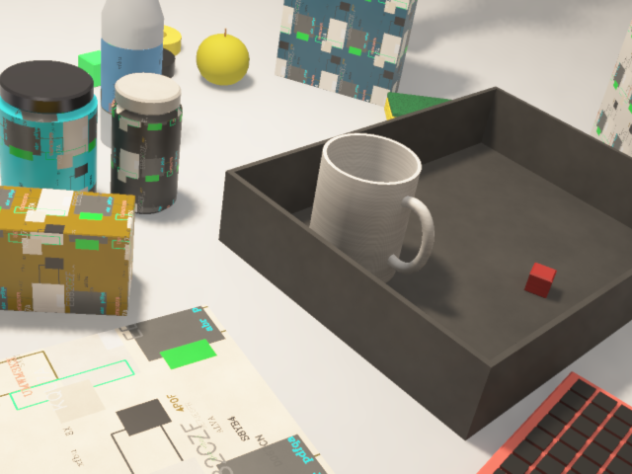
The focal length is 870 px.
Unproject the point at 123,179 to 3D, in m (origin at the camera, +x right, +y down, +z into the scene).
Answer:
(-0.175, -0.053, 0.802)

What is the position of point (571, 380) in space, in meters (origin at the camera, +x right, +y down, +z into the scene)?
(0.206, 0.116, 0.699)

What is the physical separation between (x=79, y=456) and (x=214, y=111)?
0.526 m

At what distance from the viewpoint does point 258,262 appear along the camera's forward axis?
774 millimetres

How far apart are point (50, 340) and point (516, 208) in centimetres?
50.6

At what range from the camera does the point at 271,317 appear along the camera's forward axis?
2.399 feet

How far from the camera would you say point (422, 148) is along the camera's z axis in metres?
0.965

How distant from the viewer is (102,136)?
3.018 ft

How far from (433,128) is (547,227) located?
0.544 feet

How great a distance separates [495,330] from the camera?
0.756m

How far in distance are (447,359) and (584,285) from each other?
0.259 meters

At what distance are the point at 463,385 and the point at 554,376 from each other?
0.130 meters

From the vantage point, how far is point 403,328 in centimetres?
66.0

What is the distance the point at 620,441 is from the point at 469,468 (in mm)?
122

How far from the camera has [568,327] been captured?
68.0 centimetres

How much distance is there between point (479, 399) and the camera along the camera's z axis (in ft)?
2.042

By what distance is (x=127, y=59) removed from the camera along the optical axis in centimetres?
85.6

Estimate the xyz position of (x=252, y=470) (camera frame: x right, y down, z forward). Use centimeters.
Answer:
(-4.3, 15.9, 59.6)
